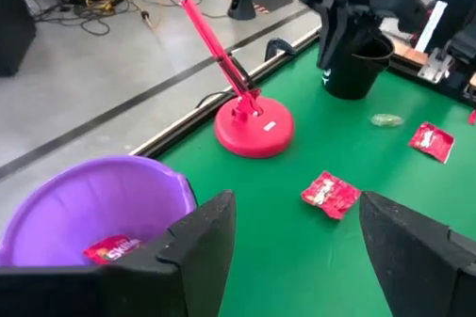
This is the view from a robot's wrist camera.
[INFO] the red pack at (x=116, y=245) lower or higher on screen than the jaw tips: lower
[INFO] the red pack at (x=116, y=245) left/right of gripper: left
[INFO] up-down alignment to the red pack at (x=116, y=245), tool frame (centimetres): 16.8 down
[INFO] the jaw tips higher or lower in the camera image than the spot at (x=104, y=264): higher
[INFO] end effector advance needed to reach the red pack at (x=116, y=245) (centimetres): 19.5
